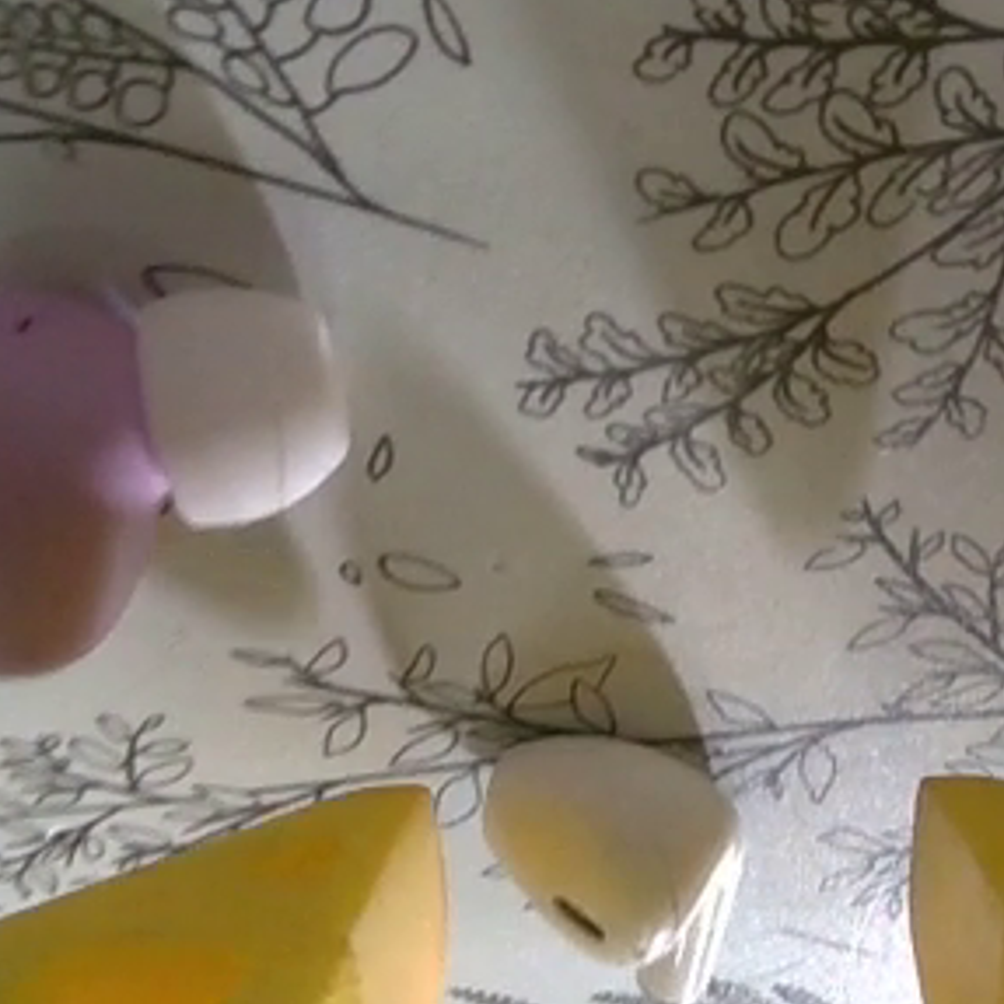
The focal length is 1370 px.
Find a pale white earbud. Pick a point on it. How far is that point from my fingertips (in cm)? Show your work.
Where the fingertips would meet: at (681, 844), depth ≈ 9.3 cm
Pale white earbud: at (620, 841), depth ≈ 9.3 cm
Forward = object depth - fingertip depth = 9.3 - 9.3 = 0.0 cm
Right of the fingertips ≈ -0.4 cm
Down from the fingertips ≈ 0.0 cm
Distance = sqrt(forward^2 + right^2 + down^2) = sqrt(0.0^2 + (-0.4)^2 + 0.0^2) = 0.4 cm
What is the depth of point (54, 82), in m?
0.065
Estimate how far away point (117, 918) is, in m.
0.072
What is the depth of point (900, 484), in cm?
8.4
